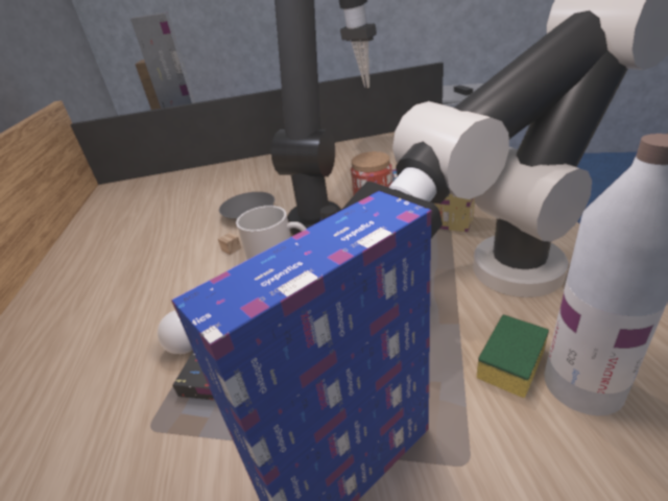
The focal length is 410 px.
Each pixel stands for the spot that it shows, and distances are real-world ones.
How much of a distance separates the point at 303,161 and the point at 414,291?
495mm

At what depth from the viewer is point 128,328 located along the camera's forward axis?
2.316 feet

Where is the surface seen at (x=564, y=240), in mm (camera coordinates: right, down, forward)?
(425, -18, 765)

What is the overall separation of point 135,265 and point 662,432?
90.0cm

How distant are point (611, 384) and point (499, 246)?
268 millimetres

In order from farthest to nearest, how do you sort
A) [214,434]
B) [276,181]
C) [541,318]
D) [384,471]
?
1. [276,181]
2. [541,318]
3. [214,434]
4. [384,471]

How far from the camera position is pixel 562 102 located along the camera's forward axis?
1.819ft

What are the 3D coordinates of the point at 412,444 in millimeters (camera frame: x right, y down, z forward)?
(90, 221, 471)

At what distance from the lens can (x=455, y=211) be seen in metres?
0.811

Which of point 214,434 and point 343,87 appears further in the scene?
point 343,87

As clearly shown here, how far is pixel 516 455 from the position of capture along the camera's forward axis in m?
0.450

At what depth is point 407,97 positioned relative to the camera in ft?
4.345

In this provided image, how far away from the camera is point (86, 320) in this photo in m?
0.737

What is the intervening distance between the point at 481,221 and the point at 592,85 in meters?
0.353

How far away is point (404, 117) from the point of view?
60.0cm

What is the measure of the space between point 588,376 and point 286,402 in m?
0.349

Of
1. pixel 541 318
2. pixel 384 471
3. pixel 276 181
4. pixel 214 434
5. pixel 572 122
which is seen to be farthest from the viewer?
pixel 276 181

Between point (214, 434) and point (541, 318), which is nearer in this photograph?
point (214, 434)

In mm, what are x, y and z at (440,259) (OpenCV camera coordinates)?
(197, 16, 762)

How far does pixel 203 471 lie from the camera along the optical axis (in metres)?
0.478

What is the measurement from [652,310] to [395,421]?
26.7 centimetres

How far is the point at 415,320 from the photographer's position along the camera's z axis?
14.71 inches

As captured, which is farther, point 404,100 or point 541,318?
point 404,100
